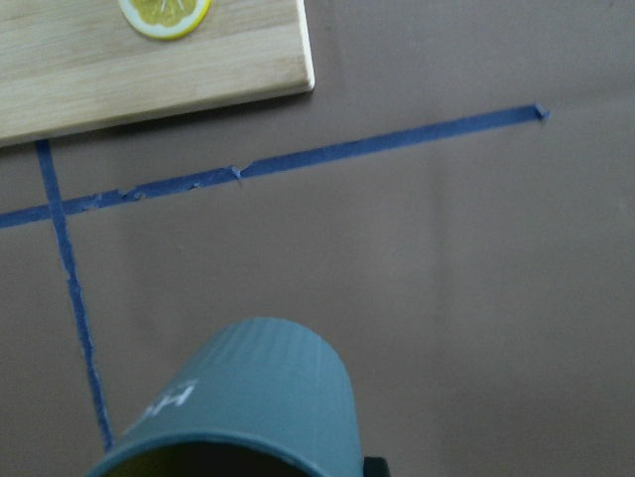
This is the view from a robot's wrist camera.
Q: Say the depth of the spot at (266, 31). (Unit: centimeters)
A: ~26.9 cm
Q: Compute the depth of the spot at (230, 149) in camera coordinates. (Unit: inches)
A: ~11.5 in
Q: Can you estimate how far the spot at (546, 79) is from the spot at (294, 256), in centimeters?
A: ~18.4 cm
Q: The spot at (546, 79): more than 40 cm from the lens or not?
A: no
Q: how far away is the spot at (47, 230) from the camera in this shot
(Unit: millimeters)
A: ~311 mm
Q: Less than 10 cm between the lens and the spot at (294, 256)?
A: no
